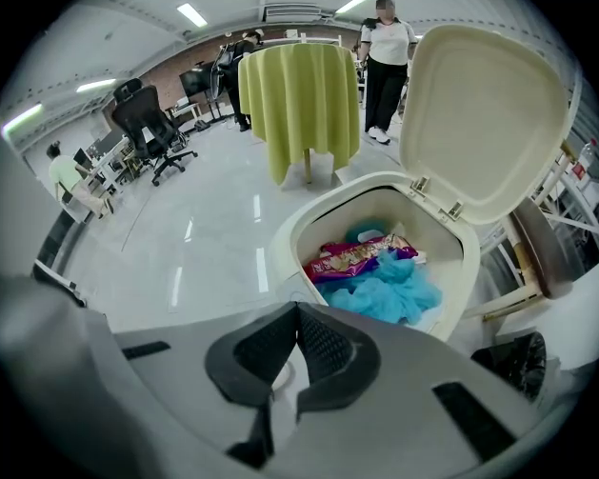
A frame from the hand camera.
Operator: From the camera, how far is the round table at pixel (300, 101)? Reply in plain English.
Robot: The round table at pixel (300, 101) sits 46.3 cm from the camera.
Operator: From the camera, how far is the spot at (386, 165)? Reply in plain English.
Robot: The spot at (386, 165) sits 91.5 cm from the camera.
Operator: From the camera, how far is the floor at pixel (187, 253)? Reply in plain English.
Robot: The floor at pixel (187, 253) sits 67.5 cm from the camera.
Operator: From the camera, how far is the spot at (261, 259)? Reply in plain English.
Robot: The spot at (261, 259) sits 61.5 cm from the camera.
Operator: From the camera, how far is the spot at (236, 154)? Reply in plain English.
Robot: The spot at (236, 154) sits 128.5 cm from the camera.
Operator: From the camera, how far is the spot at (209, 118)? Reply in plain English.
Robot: The spot at (209, 118) sits 306.4 cm from the camera.
